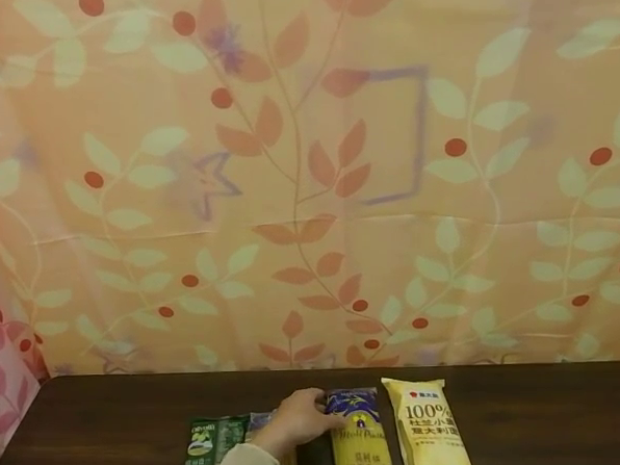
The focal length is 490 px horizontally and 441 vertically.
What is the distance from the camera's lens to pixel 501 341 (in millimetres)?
783

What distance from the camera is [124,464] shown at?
2.189 ft

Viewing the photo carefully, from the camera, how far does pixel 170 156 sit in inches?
23.03

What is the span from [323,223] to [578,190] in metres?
0.32

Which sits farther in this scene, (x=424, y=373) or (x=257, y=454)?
(x=424, y=373)

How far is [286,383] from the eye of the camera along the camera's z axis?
0.89 m

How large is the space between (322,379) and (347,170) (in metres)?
0.50

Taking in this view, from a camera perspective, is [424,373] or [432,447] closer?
[432,447]

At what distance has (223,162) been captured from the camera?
59.9 centimetres

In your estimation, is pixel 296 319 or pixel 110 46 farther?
pixel 296 319

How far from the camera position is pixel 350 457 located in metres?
0.62

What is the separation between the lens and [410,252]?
68.9 cm

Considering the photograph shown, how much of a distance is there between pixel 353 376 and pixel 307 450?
299 mm

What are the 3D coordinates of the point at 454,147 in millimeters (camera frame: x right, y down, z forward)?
(168, -109, 599)

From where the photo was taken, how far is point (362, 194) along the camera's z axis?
633 millimetres

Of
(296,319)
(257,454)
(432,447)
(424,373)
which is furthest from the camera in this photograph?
(424,373)

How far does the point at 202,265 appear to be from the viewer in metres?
0.68

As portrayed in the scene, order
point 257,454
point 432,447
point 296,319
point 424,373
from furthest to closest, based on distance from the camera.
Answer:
point 424,373 → point 296,319 → point 432,447 → point 257,454

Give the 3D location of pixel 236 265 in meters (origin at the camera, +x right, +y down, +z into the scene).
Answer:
(-0.104, 0.052, 0.681)

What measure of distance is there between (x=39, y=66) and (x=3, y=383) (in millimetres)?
494

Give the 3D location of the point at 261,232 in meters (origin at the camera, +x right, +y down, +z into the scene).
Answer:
(-0.066, 0.000, 0.658)

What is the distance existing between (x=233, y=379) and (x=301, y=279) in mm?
299

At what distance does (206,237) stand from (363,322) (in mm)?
283
